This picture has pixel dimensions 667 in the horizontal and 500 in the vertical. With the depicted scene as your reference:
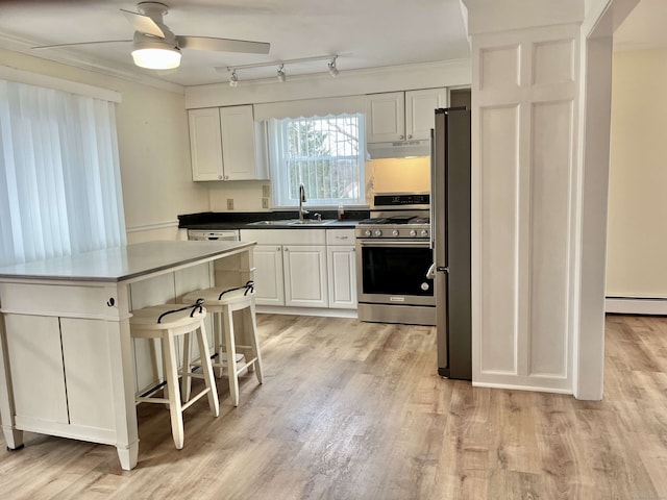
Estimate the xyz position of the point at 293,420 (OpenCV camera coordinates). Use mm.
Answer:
(-219, 928, 2764)

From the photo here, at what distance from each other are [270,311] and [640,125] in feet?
12.5

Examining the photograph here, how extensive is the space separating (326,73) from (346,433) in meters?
3.44

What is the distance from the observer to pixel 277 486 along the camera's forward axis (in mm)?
2148

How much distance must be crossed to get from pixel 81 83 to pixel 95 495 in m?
3.04

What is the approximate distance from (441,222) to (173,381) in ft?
5.89

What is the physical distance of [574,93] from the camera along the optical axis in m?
2.75

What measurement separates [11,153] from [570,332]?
144 inches

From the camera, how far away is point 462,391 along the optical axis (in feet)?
10.1

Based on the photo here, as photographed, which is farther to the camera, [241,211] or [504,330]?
[241,211]

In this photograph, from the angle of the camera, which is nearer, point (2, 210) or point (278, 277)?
point (2, 210)

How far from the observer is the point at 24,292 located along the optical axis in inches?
93.5

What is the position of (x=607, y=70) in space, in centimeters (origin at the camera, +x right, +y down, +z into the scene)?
(141, -93, 262)

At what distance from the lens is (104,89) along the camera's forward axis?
4113 mm

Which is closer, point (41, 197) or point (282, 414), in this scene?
point (282, 414)

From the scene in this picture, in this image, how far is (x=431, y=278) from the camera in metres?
4.41

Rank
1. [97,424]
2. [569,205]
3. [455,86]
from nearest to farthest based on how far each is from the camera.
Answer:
[97,424]
[569,205]
[455,86]

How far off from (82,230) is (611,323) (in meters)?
4.43

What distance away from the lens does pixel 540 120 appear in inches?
111

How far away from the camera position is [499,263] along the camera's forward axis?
2.98m

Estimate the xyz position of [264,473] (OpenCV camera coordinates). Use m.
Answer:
(-0.31, 0.99, 2.26)

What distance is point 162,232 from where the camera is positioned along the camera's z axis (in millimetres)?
4957

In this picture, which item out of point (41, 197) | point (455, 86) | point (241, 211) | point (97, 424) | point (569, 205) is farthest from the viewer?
point (241, 211)
